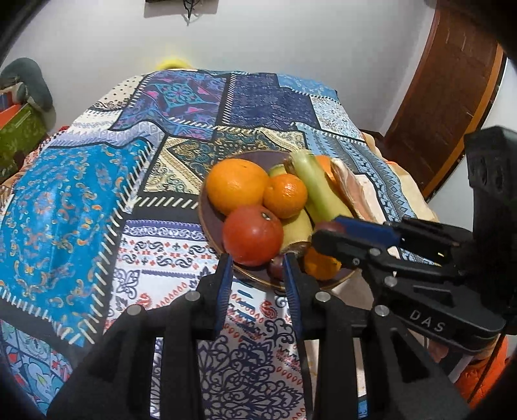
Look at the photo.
From the camera's view, relative to the patterned cloth at column 101, row 231, the dark round plate at column 212, row 220 is on the right.
In this photo, the way the patterned cloth at column 101, row 231 must go, left or right, to reach the red tomato at column 252, row 231 is right.
